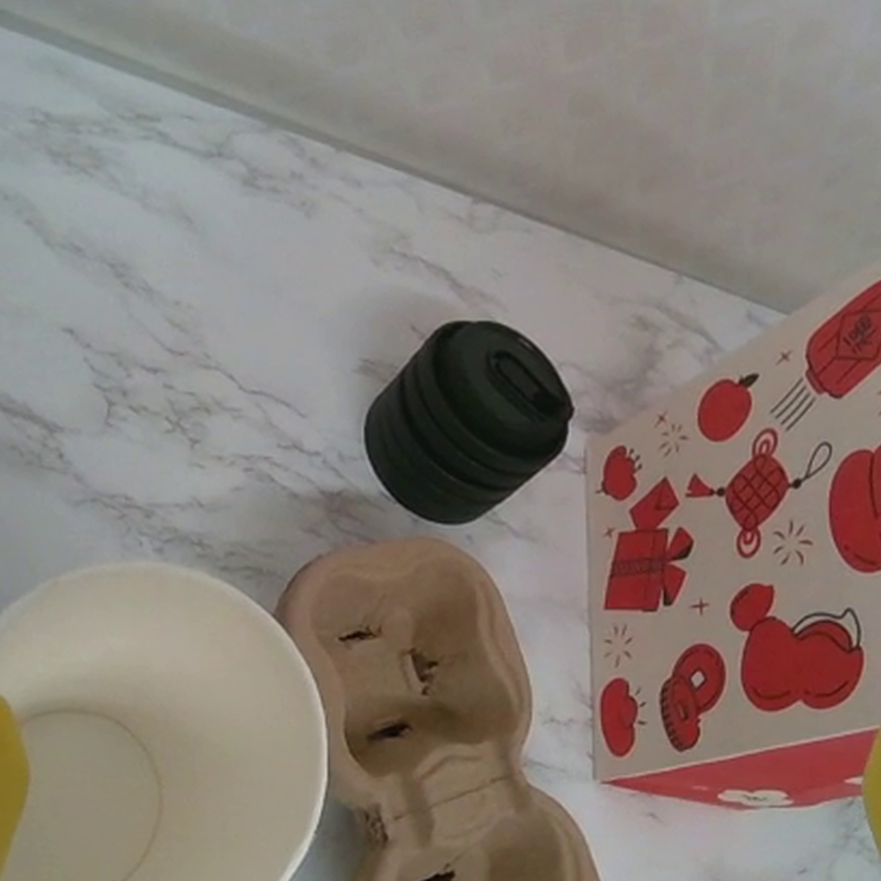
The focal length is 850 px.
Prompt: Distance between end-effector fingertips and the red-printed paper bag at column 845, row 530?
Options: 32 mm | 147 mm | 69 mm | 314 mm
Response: 314 mm

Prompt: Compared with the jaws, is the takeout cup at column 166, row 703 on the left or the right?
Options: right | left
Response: left

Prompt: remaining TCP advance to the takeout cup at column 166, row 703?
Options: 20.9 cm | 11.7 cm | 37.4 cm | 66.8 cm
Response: 11.7 cm

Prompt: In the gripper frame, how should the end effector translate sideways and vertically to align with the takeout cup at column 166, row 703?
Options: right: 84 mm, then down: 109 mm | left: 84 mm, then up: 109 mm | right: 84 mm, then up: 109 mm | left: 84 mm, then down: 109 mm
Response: left: 84 mm, then down: 109 mm

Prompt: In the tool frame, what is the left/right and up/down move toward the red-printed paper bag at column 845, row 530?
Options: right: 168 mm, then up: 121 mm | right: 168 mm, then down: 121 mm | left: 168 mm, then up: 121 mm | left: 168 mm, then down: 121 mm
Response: right: 168 mm, then down: 121 mm

